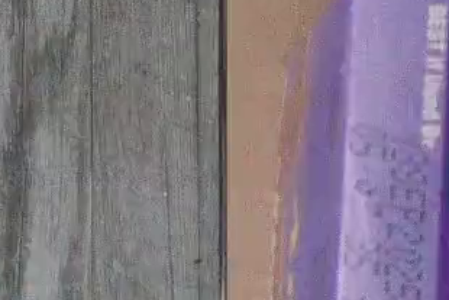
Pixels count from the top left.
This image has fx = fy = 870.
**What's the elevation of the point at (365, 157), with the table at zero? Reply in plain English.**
Measured up from the table, the point at (365, 157) is at 0.201 meters.

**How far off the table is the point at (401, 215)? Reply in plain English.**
Measured up from the table, the point at (401, 215) is at 0.202 meters.

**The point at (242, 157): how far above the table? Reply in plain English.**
Measured up from the table, the point at (242, 157) is at 0.000 meters.

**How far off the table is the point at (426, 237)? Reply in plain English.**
Relative to the table, the height of the point at (426, 237) is 0.203 meters.

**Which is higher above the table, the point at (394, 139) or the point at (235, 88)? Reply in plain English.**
The one that's higher is the point at (394, 139).

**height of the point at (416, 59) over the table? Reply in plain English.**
The point at (416, 59) is 0.202 meters above the table.

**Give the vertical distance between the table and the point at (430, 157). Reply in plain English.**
Relative to the table, the height of the point at (430, 157) is 0.203 meters.

